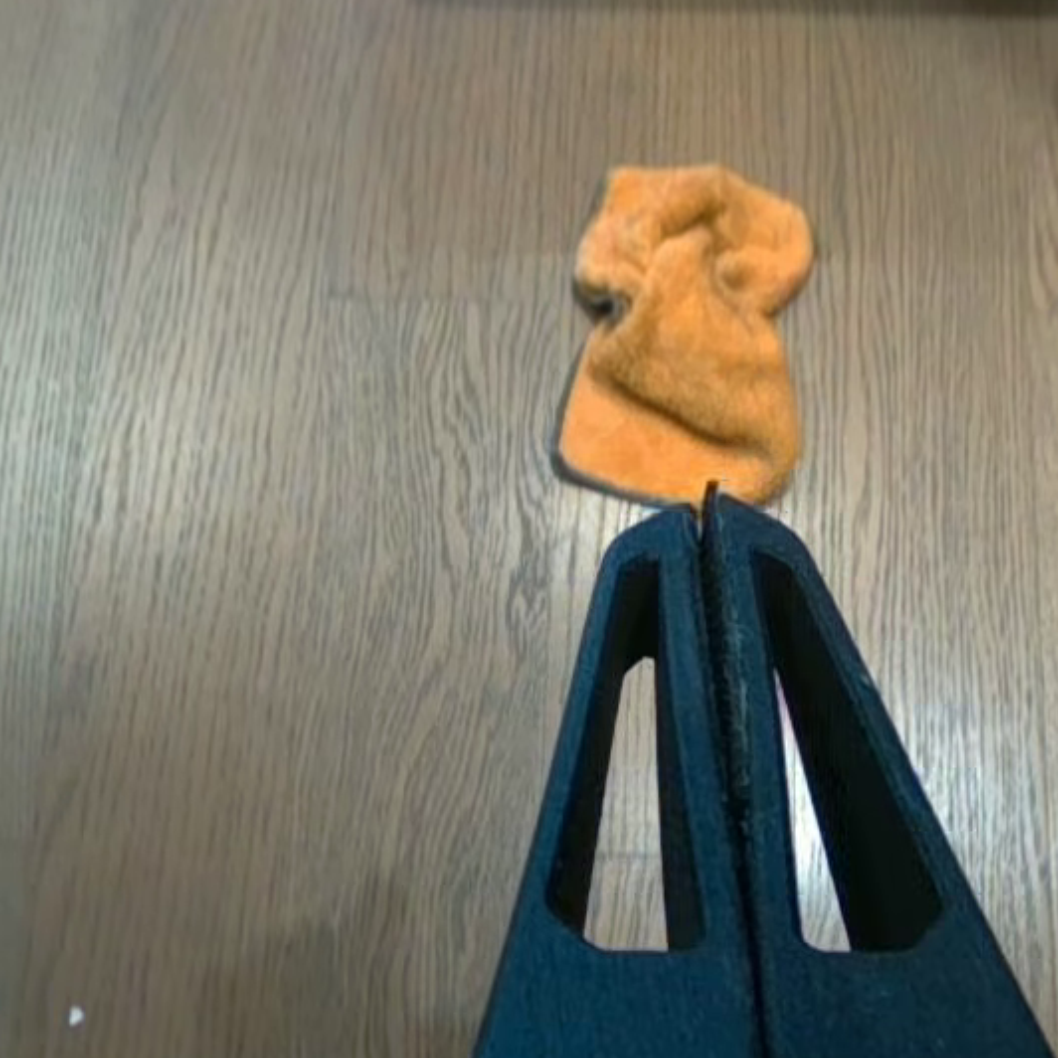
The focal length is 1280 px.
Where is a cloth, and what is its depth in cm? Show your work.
Location: (693, 356)
Opposite edges: (589, 329), (784, 340)
Apparent size = √((784 − 589)² + (340 − 329)²) = 195 px
Real size ≈ 10.1 cm
Distance from the camera = focal length × real size ÷ apparent size = 1280 × 10.1 ÷ 195 = 66.3 cm
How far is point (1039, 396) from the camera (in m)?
0.682
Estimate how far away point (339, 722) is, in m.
0.647
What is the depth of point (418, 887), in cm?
62.7
